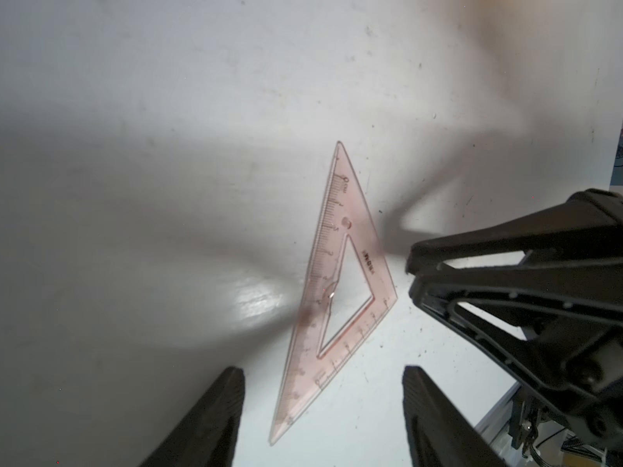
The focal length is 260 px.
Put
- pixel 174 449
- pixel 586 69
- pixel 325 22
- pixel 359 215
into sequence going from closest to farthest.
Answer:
pixel 174 449 → pixel 325 22 → pixel 359 215 → pixel 586 69

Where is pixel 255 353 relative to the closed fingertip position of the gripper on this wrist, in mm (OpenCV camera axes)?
(-26, -5, 7)

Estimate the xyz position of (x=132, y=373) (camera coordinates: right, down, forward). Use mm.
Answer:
(-53, 39, 81)

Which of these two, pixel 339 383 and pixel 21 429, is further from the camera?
pixel 339 383

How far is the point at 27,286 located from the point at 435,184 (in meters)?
0.162

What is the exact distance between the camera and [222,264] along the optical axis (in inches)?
3.49

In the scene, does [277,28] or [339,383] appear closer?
[277,28]

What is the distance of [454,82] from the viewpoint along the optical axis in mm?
137

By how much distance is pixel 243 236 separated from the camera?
9.0 cm

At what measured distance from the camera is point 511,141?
0.190 metres

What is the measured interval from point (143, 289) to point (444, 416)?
89 mm

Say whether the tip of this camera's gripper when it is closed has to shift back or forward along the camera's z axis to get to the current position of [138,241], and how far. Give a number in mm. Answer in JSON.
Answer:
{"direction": "back", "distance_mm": 21}

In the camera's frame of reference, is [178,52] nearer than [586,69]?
Yes

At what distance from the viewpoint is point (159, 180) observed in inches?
2.92

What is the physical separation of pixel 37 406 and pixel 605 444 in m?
0.180

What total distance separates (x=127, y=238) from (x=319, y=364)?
3.59 inches

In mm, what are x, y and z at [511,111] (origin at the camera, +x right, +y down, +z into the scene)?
(146, -83, 182)

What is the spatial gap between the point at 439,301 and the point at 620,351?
5.7cm

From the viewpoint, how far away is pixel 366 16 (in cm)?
9.9

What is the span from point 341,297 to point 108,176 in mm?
94

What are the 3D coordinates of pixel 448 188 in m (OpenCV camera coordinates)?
(0.082, -0.025, 0.151)

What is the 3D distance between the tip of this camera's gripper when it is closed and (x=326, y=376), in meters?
0.034

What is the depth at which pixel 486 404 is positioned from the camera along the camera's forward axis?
0.838 ft

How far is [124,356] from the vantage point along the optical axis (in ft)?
0.260

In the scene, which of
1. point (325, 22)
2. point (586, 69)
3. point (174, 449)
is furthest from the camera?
point (586, 69)

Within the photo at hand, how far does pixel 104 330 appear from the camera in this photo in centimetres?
7.5

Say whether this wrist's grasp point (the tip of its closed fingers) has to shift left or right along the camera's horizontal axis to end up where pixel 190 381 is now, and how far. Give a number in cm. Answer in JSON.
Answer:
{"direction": "left", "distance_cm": 4.5}
